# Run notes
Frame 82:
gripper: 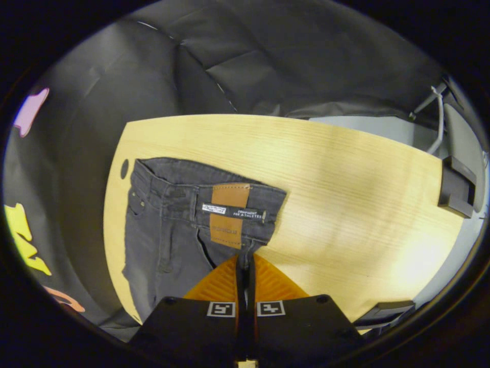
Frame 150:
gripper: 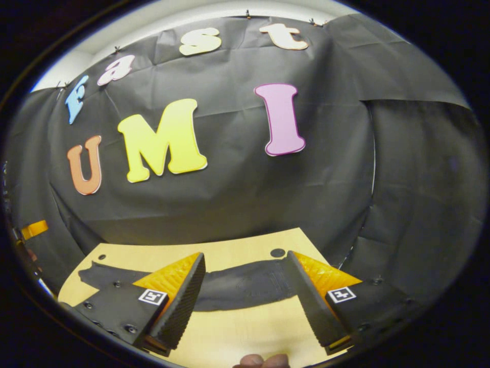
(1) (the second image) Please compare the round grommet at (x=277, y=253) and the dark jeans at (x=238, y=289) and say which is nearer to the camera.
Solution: The dark jeans.
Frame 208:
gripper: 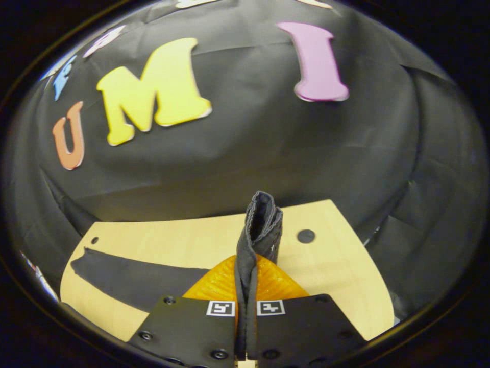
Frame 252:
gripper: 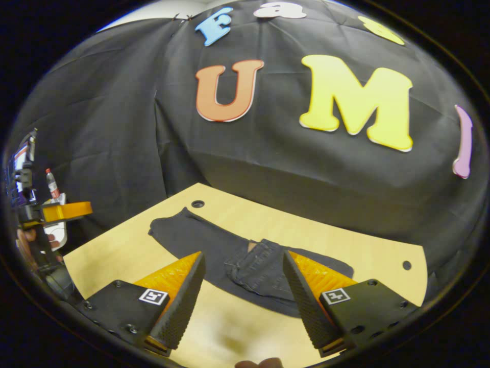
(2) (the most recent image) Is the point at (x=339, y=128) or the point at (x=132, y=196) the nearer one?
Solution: The point at (x=339, y=128).
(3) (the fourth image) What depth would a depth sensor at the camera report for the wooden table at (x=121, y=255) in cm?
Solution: ~34.4 cm.
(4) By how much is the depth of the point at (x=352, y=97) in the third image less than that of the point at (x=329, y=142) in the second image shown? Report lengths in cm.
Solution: 25.9 cm.
